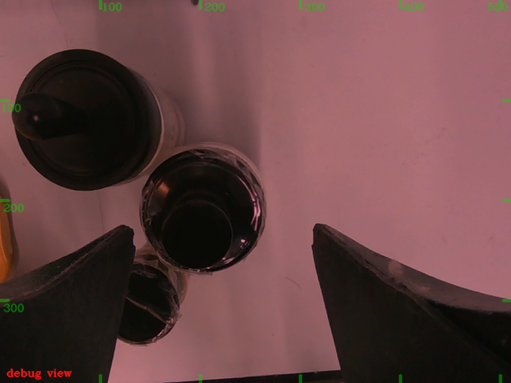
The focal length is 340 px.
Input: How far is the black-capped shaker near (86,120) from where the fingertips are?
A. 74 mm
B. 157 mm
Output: A
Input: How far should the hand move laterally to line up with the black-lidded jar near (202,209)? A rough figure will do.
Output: 7 mm to the left
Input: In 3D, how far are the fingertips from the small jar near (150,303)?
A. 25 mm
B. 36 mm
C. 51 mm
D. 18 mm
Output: C
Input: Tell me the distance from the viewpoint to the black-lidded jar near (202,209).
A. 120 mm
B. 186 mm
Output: A
